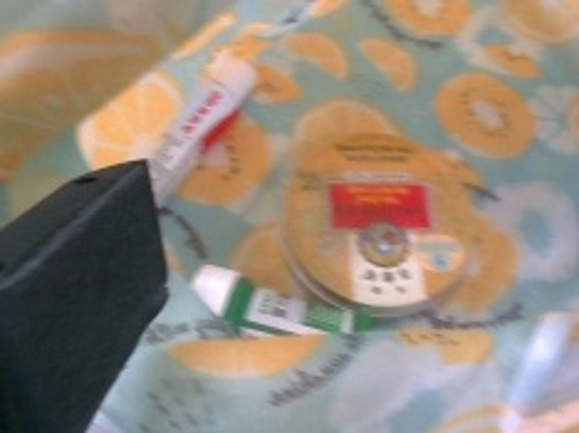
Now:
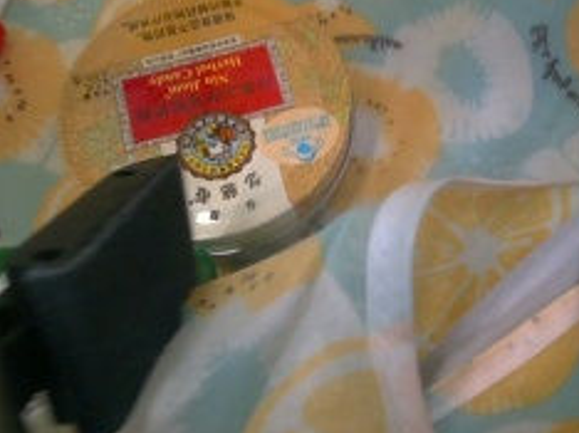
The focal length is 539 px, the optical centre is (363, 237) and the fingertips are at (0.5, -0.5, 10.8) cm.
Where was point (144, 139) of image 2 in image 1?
[340, 227]
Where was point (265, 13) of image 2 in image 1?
[427, 164]
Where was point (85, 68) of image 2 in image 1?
[307, 167]
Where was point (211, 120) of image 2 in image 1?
[383, 226]
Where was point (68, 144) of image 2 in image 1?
[289, 217]
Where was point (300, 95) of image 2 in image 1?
[443, 225]
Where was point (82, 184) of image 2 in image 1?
[296, 247]
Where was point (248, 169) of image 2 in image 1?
[403, 266]
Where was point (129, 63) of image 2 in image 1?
[336, 173]
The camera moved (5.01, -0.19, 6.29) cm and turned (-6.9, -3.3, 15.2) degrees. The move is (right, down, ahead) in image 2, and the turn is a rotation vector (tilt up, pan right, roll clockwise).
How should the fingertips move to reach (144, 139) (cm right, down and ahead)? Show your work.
In image 1: (340, 227)
Lens distortion: small
Corrected for the turn = (340, 227) rotated by (6.9, 3.3, -15.2) degrees = (360, 165)
Shift in x = 360 − 144 = 216 px
Pixels from centre = 360 − 363 = -3 px
Depth = (focal length × move right − pixels from centre × move ahead) / shift = (539 × 5.01 − (-3) × 6.29) / 216 = (2700.39 − (-18.87)) / 216 = 2719.26 / 216 = 12.6 cm
Right of the camera = (x − centre x) × depth / focal length = (144 − 363) × 12.6 / 539 = -5.1 cm
Down from the camera = (y − centre y) × depth / focal length = (139 − 237) × 12.6 / 539 = -2.3 cm
Offset = (right, down, depth) − fingertips = (-5.1, -2.3, 12.6) − (0.5, -0.5, 10.8) = (-5.6, -1.8, 1.8) cm
Between the fingers? no
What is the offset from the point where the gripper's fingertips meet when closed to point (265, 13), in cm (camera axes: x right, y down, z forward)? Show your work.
In image 1: (427, 164)
Lens distortion: small
Corrected for the turn = (427, 164) rotated by (6.9, 3.3, -15.2) degrees = (430, 77)
Shift in x = 430 − 265 = 165 px
Pixels from centre = 430 − 363 = 67 px
Depth = (focal length × move right − pixels from centre × move ahead) / shift = (539 × 5.01 − 67 × 6.29) / 165 = (2700.39 − 421.43) / 165 = 2278.96 / 165 = 13.8 cm
Right of the camera = (x − centre x) × depth / focal length = (265 − 363) × 13.8 / 539 = -2.5 cm
Down from the camera = (y − centre y) × depth / focal length = (13 − 237) × 13.8 / 539 = -5.7 cm
Offset = (right, down, depth) − fingertips = (-2.5, -5.7, 13.8) − (0.5, -0.5, 10.8) = (-3.0, -5.2, 3.0) cm
Between the fingers? no
